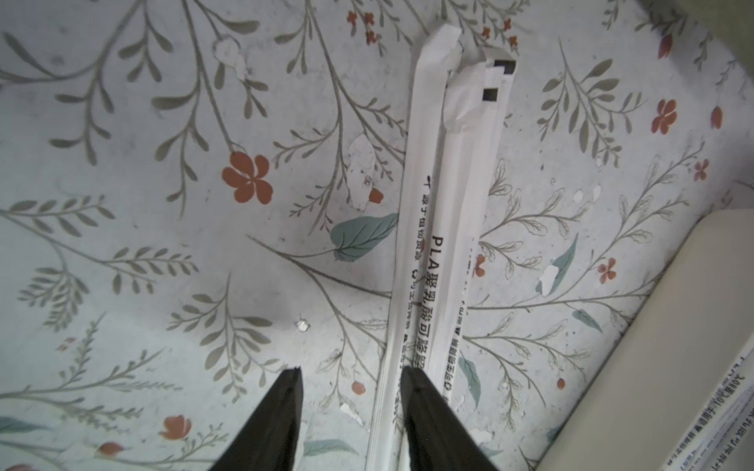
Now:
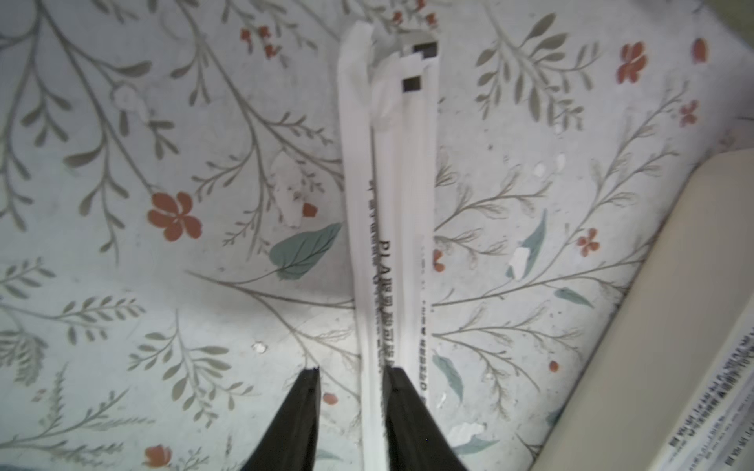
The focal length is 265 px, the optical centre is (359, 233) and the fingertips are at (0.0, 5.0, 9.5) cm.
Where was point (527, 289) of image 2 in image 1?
[551, 305]
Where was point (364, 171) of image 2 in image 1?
[425, 167]
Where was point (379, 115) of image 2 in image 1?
[454, 118]
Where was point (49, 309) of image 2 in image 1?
[99, 251]
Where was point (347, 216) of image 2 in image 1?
[401, 206]
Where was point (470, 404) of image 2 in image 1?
[483, 411]
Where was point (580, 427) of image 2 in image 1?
[579, 443]
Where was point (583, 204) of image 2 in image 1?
[608, 234]
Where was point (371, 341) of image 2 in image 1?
[398, 335]
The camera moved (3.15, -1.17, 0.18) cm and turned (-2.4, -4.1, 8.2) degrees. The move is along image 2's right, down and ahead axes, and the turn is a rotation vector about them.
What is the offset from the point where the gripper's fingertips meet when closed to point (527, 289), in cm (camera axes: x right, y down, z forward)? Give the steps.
In image 1: (551, 305)
Lens distortion: small
Without the rotation = (551, 305) rotated by (2.4, 4.1, -8.2) degrees = (588, 266)
Shift in x = 588 - 527 = 61 px
Pixels from centre = 588 - 359 = 229 px
Depth = (focal length * move right - pixels from centre * move ahead) / shift = (265 * 3.15 - 229 * 0.18) / 61 = (834.75 - 41.22) / 61 = 793.53 / 61 = 13.0 cm
Right of the camera: about 8.3 cm
Down from the camera: about 2.6 cm
Offset = (right, down, depth) - fingertips = (8.3, 2.6, 13.0) - (0.0, 5.0, 9.5) = (8.3, -2.4, 3.5) cm
Would closing now pinch that exact spot? no
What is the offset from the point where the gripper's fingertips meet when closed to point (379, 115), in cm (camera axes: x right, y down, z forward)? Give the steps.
In image 1: (454, 118)
Lens distortion: small
Without the rotation = (454, 118) rotated by (2.4, 4.1, -8.2) degrees = (459, 87)
Shift in x = 459 - 379 = 80 px
Pixels from centre = 459 - 359 = 100 px
Depth = (focal length * move right - pixels from centre * move ahead) / shift = (265 * 3.15 - 100 * 0.18) / 80 = (834.75 - 18) / 80 = 816.75 / 80 = 10.2 cm
Right of the camera: about 0.8 cm
Down from the camera: about -4.2 cm
Offset = (right, down, depth) - fingertips = (0.8, -4.2, 10.2) - (0.0, 5.0, 9.5) = (0.8, -9.2, 0.7) cm
Would closing now pinch that exact spot? no
